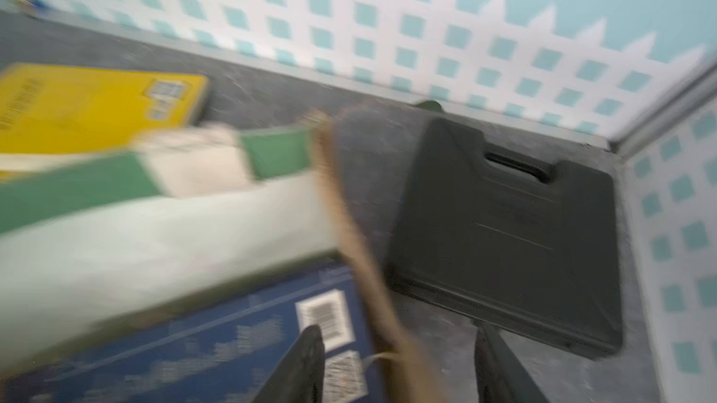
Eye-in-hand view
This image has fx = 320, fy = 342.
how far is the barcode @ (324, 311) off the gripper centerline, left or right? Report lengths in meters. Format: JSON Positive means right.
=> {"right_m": -0.056}
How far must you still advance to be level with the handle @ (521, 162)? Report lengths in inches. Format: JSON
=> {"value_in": 11.6}
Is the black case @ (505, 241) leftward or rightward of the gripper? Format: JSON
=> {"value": "right"}
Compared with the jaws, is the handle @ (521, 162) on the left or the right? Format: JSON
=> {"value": "right"}
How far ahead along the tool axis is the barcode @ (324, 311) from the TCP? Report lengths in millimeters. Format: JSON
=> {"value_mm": 99}
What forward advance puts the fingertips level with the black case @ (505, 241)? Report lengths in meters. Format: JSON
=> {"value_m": 0.195}
